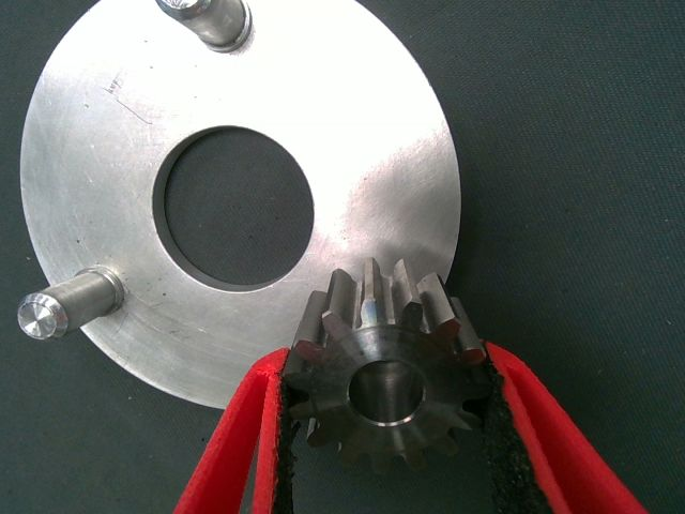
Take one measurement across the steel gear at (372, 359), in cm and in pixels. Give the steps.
Real size: about 3.9 cm
Endpoints: (296, 336), (486, 395)
Apparent size = sqrt((486 - 296)^2 + (395 - 336)^2) = 199 px
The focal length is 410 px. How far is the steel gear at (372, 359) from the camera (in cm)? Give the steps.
Distance = focal length * real size / apparent size = 410 * 3.9 / 199 = 8.0 cm
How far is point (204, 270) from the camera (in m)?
0.134
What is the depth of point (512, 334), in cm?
13.2
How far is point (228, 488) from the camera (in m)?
0.067
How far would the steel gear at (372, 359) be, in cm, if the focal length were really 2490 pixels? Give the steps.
Distance = focal length * real size / apparent size = 2490 * 3.9 / 199 = 48.8 cm
